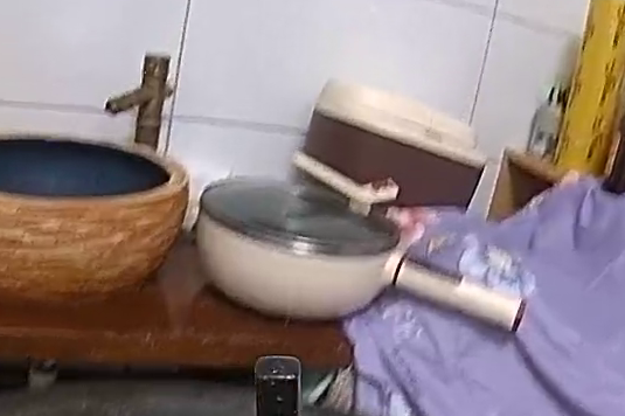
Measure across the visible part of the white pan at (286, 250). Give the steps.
True size ≈ 44.6 cm
Edges: (195, 230), (521, 299)
Size in pixels = √((521 - 195)² + (299 - 230)²) = 333 px
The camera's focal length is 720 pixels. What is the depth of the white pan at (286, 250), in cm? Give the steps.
Depth = focal length × true size / size in pixels = 720 × 44.6 / 333 = 96.4 cm
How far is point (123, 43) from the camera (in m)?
1.155
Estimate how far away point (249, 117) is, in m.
1.273
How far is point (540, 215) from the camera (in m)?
1.245
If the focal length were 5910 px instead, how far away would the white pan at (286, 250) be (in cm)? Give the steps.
Depth = focal length × true size / size in pixels = 5910 × 44.6 / 333 = 791.5 cm
